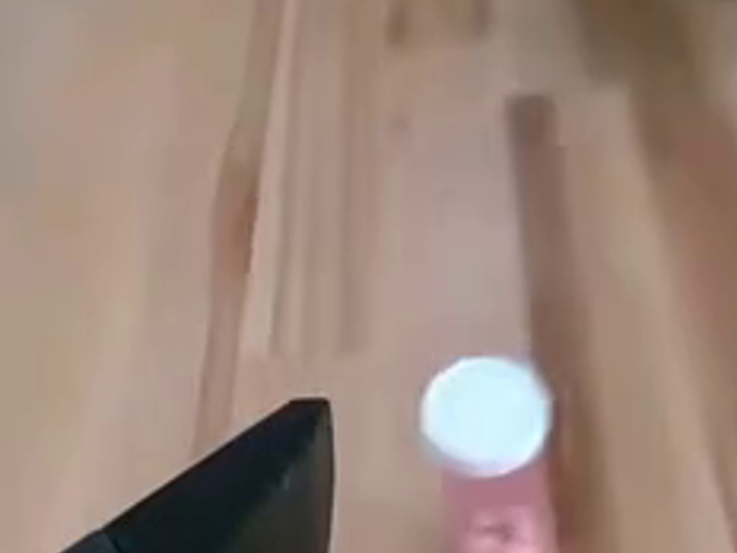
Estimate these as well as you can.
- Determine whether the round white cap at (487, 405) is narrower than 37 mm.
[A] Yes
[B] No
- A
